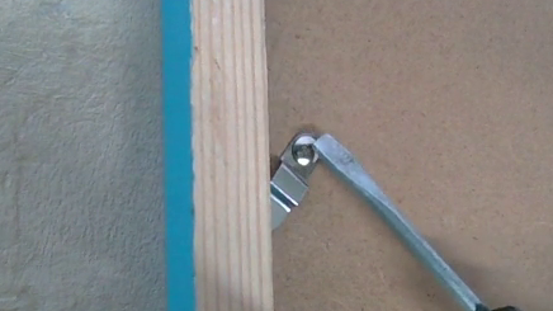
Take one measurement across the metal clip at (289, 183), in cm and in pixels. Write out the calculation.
Real size ≈ 2.1 cm
Opposite edges: (274, 229), (306, 134)
Size in the image = √((306 − 274)² + (229 − 134)²) = 100 px
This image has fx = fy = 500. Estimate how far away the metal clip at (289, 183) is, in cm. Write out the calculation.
Distance = focal length × real size ÷ size in the image = 500 × 2.1 ÷ 100 = 10.5 cm
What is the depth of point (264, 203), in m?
0.089
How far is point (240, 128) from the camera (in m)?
0.088
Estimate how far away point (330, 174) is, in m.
0.106
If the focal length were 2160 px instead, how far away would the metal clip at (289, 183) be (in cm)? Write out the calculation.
Distance = focal length × real size ÷ size in the image = 2160 × 2.1 ÷ 100 = 45.4 cm
